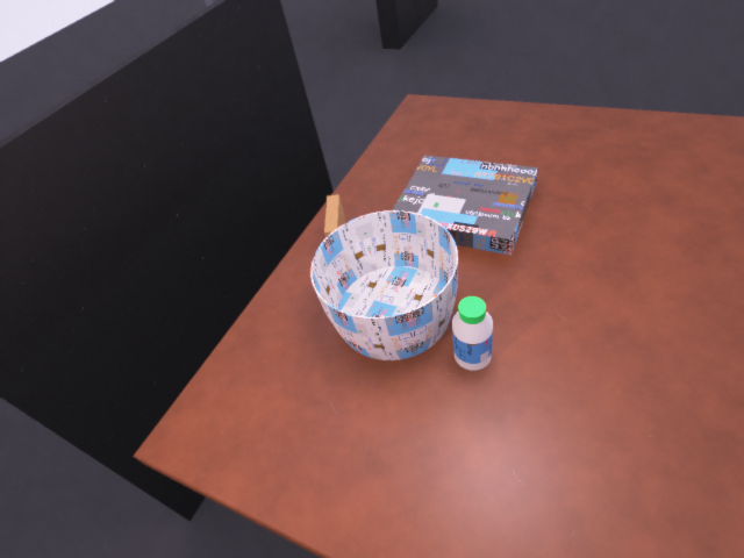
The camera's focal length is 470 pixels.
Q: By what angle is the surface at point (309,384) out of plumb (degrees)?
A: approximately 90°
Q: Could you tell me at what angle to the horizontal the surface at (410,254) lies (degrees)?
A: approximately 81°
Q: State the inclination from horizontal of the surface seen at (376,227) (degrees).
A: approximately 87°
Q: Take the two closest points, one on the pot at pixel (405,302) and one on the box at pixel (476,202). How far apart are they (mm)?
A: approximately 62 mm
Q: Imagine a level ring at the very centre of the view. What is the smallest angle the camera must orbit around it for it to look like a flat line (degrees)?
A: approximately 47°
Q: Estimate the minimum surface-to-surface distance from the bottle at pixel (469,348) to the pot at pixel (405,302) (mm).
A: approximately 14 mm
